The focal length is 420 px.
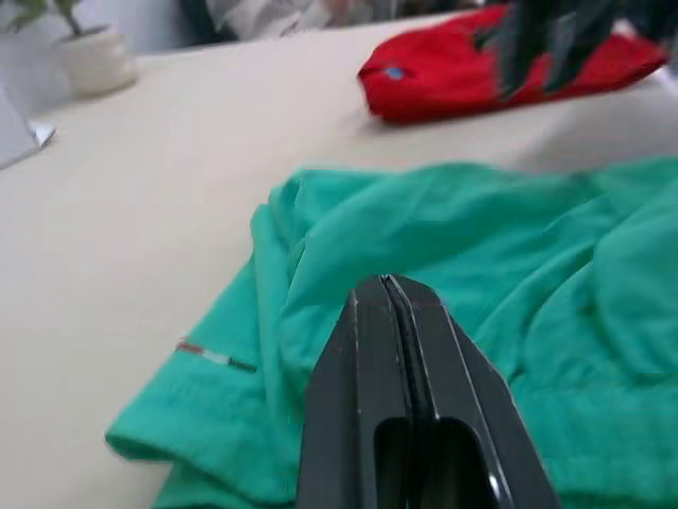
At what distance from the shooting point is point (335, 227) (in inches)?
6.10

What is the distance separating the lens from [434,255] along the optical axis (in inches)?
6.53

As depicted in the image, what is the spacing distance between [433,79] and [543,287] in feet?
0.830

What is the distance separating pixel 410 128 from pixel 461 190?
0.608 ft

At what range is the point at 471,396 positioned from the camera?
0.060 m

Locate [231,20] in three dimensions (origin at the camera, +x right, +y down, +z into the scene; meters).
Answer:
(-0.237, -0.514, 0.911)

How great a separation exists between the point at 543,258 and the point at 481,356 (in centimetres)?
11.4

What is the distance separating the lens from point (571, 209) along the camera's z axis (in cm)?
18.3

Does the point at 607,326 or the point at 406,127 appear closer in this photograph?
the point at 607,326

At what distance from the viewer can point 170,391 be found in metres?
0.119

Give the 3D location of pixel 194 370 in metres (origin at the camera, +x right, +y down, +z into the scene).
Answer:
(-0.044, 0.036, 0.126)

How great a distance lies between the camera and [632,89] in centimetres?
32.8

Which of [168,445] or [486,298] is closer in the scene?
[168,445]

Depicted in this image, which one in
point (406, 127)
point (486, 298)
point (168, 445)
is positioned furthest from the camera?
point (406, 127)

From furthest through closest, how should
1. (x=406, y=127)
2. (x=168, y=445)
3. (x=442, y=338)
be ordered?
(x=406, y=127)
(x=168, y=445)
(x=442, y=338)

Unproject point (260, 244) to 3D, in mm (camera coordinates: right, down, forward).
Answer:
(-35, -4, 187)

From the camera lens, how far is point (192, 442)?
106 mm

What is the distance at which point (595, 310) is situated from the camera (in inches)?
5.19

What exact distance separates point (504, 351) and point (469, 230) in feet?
0.196

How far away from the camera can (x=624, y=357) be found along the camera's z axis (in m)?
0.116

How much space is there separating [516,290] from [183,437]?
11.6 centimetres

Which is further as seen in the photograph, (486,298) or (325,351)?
(486,298)
